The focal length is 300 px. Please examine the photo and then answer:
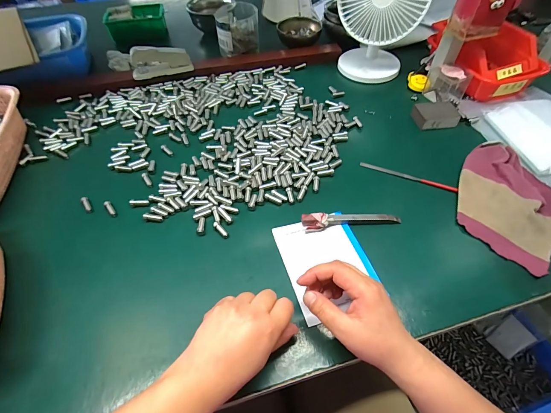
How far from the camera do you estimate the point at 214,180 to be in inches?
19.09

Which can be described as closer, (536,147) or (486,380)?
(536,147)

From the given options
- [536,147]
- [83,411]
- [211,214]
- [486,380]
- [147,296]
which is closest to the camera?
[83,411]

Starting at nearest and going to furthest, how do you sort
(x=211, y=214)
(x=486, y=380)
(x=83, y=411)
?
(x=83, y=411) → (x=211, y=214) → (x=486, y=380)

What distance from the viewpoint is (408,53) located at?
774 mm

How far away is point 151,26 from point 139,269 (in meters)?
0.719

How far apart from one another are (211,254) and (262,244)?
2.78 inches

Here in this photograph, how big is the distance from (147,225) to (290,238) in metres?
0.206

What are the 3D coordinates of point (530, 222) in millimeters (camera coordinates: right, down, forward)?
(340, 21, 407)

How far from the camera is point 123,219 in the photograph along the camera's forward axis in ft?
1.468

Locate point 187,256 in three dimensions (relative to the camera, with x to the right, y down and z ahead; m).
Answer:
(-0.119, 0.068, 0.412)

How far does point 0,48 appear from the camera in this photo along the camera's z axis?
22.22 inches

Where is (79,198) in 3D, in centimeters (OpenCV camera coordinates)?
(-30.1, -1.2, 46.8)

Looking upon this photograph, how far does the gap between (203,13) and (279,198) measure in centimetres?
66.3

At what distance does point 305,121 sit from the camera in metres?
0.578

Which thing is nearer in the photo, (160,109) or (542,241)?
(542,241)

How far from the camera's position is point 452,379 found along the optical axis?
285 millimetres

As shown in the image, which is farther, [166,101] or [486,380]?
[486,380]

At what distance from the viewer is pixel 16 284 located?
0.380 metres

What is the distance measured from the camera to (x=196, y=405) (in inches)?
9.61

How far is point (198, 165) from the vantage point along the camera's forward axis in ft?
1.676

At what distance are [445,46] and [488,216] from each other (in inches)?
14.90

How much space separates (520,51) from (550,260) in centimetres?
47.4
